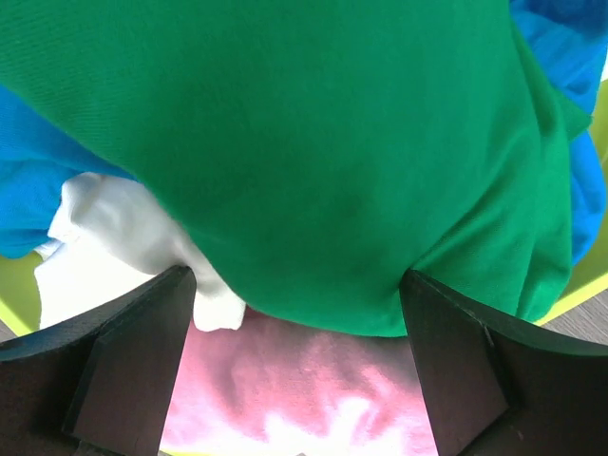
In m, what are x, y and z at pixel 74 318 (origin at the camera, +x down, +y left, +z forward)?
(0.022, 0.057, 0.091)

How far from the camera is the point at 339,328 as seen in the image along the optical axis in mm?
147

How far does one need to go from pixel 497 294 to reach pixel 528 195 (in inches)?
1.57

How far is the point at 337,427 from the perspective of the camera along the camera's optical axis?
0.537ft

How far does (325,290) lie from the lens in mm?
131

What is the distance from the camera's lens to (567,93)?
6.39 inches

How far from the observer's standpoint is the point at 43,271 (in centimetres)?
15.4

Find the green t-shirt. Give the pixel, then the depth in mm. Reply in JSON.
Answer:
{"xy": [313, 142], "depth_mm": 103}

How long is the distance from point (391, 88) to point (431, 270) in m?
0.069

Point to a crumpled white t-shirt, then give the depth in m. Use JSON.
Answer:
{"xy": [104, 247], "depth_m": 0.126}

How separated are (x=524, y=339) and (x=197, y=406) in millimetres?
150

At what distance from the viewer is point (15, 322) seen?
18.0 centimetres

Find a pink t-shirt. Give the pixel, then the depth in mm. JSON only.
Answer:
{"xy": [285, 399], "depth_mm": 171}

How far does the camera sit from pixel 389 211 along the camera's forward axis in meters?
0.119

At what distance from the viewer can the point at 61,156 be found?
4.37 inches

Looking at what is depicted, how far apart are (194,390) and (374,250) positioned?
0.113m

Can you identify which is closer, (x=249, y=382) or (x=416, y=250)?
(x=416, y=250)

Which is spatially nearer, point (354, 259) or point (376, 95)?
point (376, 95)

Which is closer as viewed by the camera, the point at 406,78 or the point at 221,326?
the point at 406,78

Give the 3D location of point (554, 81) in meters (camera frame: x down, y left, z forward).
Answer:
(-0.059, -0.098, 0.145)

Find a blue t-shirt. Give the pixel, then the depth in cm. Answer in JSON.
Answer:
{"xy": [28, 199], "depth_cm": 13.3}
